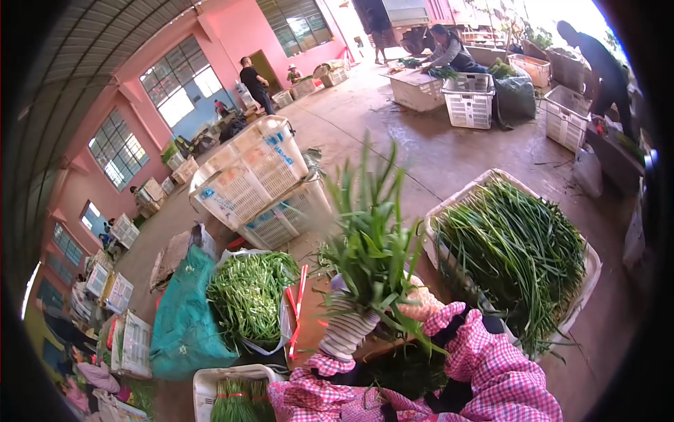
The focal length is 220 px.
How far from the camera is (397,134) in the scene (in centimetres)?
197.8

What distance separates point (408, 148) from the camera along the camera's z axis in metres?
1.784

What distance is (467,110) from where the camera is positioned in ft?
4.760

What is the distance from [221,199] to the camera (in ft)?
3.527

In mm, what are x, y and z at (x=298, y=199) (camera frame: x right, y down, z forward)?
(-195, -41, 1324)

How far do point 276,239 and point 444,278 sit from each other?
112.5 cm

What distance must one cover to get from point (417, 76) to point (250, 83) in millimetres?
2997

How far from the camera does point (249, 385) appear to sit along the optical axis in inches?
26.09

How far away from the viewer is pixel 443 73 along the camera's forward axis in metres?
1.717

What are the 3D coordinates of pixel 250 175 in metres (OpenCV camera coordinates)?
(-0.427, -0.162, 1.099)

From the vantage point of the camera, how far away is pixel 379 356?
60.5 centimetres

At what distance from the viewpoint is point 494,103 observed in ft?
4.238

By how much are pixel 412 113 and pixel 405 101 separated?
1.032ft

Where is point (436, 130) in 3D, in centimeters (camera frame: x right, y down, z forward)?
(102.3, -73.0, 181.9)

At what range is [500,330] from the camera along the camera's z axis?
34.5cm

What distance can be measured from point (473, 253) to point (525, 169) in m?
1.131

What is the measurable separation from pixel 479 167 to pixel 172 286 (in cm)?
217.5

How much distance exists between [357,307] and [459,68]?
9.058 feet
